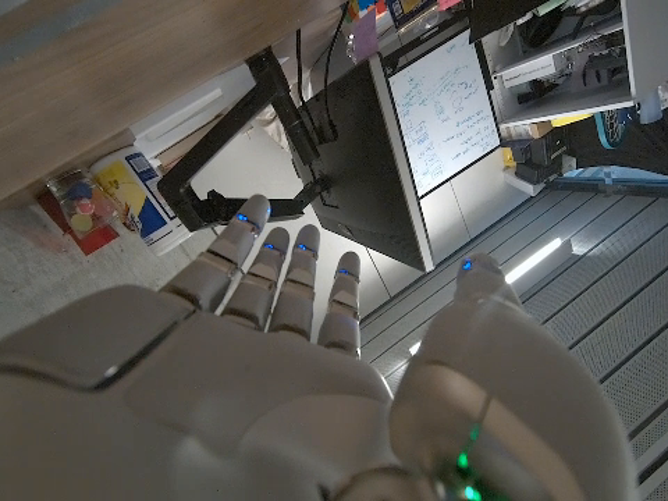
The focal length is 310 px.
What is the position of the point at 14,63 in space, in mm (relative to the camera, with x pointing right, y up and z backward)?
(-196, 107, -204)

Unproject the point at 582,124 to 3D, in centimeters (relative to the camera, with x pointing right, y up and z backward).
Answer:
(157.1, 73.4, -187.8)

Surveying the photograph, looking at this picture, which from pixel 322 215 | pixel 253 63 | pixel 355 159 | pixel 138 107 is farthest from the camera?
pixel 322 215

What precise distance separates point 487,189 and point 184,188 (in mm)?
2535

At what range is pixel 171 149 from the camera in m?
0.846

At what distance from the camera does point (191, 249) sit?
1.498 m

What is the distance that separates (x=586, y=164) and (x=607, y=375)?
142.1 cm

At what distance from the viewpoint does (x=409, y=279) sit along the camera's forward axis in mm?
2530

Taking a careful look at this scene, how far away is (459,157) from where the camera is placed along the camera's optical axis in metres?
2.213

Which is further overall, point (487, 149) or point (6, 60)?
point (487, 149)

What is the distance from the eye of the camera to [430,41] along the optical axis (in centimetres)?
200.2

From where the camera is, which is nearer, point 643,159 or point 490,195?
point 643,159

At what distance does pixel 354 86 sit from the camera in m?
0.541

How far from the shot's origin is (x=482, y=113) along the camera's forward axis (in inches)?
85.40

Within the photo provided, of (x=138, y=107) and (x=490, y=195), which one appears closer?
(x=138, y=107)

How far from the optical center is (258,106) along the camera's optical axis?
0.501 metres

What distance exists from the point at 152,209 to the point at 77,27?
542mm

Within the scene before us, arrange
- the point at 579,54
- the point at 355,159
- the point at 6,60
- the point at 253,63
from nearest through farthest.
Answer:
the point at 6,60
the point at 253,63
the point at 355,159
the point at 579,54

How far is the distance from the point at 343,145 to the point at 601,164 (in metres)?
2.169

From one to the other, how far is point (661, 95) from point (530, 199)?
1.125 m

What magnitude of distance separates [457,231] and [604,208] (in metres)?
0.970

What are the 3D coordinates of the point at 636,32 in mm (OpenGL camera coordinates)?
(1325, 880, -1297)

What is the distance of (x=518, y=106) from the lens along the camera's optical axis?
2190mm
